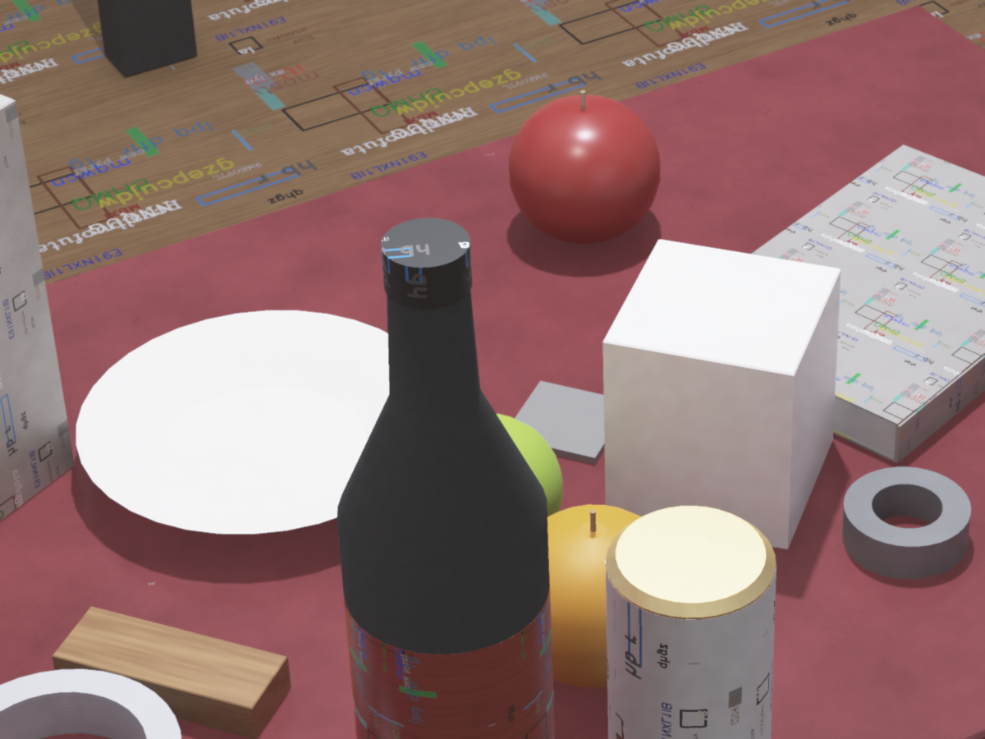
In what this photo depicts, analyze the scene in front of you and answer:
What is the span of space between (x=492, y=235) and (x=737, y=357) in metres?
0.296

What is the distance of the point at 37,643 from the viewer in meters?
1.209

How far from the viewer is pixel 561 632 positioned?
1.131m

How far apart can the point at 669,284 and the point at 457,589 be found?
32.4 centimetres

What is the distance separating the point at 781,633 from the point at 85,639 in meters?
0.304

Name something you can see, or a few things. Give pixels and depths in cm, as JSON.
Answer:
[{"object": "bottle", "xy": [443, 526], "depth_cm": 94.6}, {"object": "plate", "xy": [237, 420], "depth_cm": 132.9}]

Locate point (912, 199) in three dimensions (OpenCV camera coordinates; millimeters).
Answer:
(221, -89, 1431)

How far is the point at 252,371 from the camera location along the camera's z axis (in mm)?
1355

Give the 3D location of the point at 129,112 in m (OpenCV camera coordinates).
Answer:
(-0.409, -0.290, 3.070)

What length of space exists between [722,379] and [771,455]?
0.142 ft

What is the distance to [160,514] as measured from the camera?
1.247 m

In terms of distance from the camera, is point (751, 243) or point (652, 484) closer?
point (652, 484)

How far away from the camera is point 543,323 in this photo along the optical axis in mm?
1393

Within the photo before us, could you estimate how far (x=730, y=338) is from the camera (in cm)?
120.5

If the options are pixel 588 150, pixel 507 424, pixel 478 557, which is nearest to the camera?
pixel 478 557

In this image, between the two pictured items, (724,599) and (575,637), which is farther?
(575,637)

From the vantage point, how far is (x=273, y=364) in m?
1.357

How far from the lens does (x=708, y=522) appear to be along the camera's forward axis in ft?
3.506
